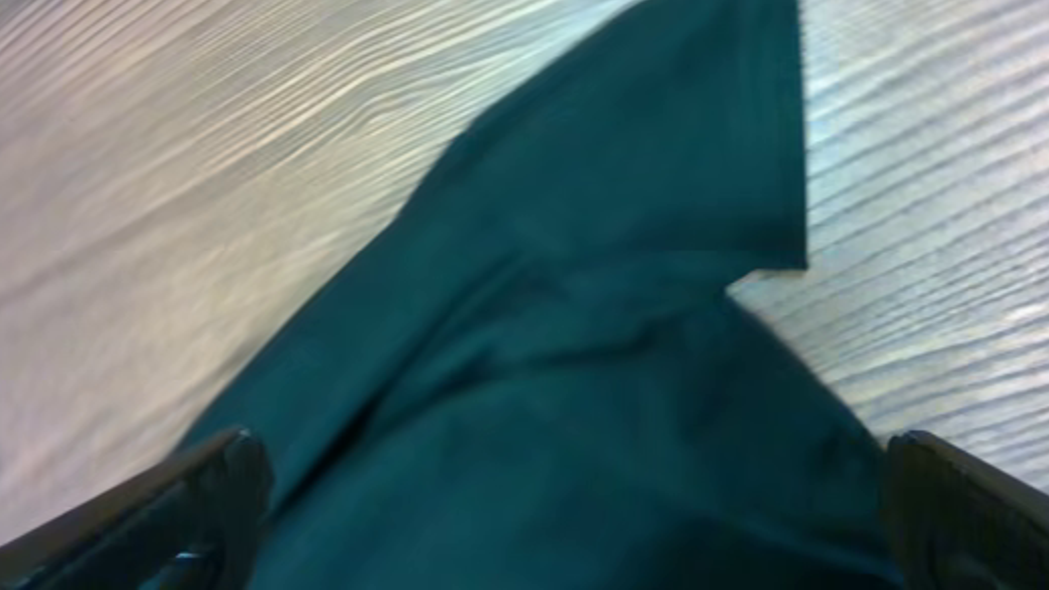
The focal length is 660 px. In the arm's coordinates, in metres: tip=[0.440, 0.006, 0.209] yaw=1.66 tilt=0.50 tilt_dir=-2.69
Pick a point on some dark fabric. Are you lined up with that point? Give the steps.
Dark fabric: pixel (542, 425)
Going straight down, the gripper lands at: (665, 316)
Gap right in the picture ≈ -0.056 m
Gap up in the picture ≈ -0.052 m
Picture right, in the arm's axes = (cos(yaw), sin(yaw)) = (cos(1.66), sin(1.66)) = (-0.089, 0.996)
Picture up, in the arm's axes = (-sin(yaw), cos(yaw)) = (-0.996, -0.089)
Move = gap right · picture right + gap up · picture up = -0.056 · (-0.089, 0.996) + (-0.052) · (-0.996, -0.089) = (0.057, -0.051) m
Goal = tip + move = (0.440, 0.006) + (0.057, -0.051) = (0.497, -0.045) m
Length of the move = √(0.057² + (-0.051)²) = 0.076 m
Lined up (within 0.02 m)? 0.076 ≥ 0.02, so no
